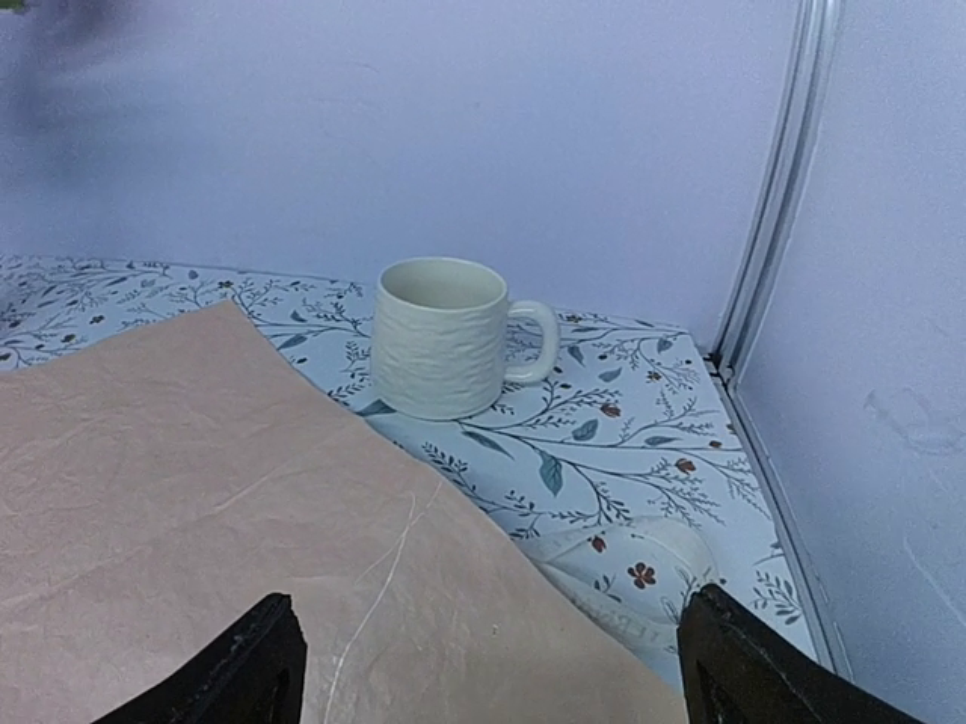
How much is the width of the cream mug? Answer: About 13.1 cm, judging by the image.
